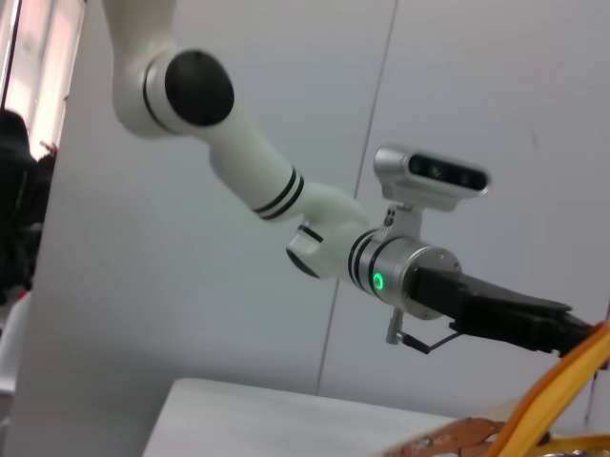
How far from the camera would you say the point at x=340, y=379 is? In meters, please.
About 0.894m.
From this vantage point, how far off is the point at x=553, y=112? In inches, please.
About 35.7in.
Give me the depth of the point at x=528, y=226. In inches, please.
About 36.0in.
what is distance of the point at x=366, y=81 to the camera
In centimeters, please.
About 87.3cm.
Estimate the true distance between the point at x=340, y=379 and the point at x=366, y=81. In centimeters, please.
About 45.8cm.
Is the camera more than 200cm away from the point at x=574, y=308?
No.
